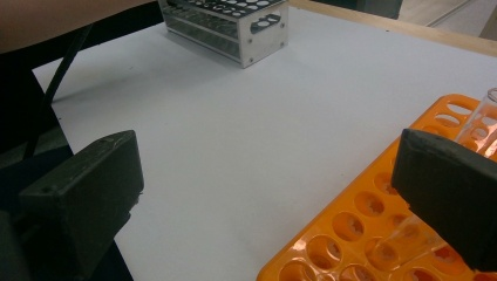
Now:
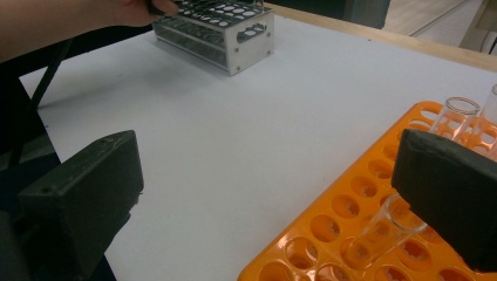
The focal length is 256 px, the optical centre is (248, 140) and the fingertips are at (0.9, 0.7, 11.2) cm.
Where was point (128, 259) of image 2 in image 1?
[141, 253]
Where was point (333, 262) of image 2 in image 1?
[357, 263]
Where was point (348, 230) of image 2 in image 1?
[372, 228]
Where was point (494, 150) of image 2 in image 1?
out of view
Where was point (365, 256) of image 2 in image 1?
[390, 257]
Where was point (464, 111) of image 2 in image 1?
out of view
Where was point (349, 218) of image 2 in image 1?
[373, 216]
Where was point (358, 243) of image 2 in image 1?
[383, 243]
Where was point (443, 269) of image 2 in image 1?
[477, 274]
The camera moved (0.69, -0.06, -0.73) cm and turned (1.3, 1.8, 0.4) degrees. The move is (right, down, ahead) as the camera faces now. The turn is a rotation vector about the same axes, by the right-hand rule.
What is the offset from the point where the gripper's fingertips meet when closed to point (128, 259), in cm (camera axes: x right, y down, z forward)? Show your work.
In image 1: (141, 253)
Lens distortion: small
Without the rotation = (141, 253) rotated by (-1.3, -1.8, -0.4) degrees = (131, 262)
Shift in x = 131 - 128 = 3 px, too small to triangulate
Depth by eye ≈ 20.7 cm
Right of the camera ≈ -9.8 cm
Down from the camera ≈ 9.8 cm
Offset = (right, down, depth) - fingertips = (-9.8, 9.8, 20.7) - (0.9, 0.7, 11.2) = (-10.7, 9.1, 9.5) cm
Between the fingers? no
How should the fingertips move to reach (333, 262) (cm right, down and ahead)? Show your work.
In image 1: (357, 263)
Lens distortion: small
Without the rotation = (357, 263) rotated by (-1.3, -1.8, -0.4) degrees = (350, 268)
Shift in x = 350 - 333 = 17 px
Pixels from centre = 350 - 248 = 102 px
Depth = (focal length · move right - pixels from centre · move ahead) / shift = (256 · 0.69 - 102 · (-0.73)) / 17 = (176.64 - (-74.46)) / 17 = 251.1 / 17 = 14.8 cm
Right of the camera ≈ 5.0 cm
Down from the camera ≈ 7.2 cm
Offset = (right, down, depth) - fingertips = (5.0, 7.2, 14.8) - (0.9, 0.7, 11.2) = (4.1, 6.5, 3.6) cm
Between the fingers? no
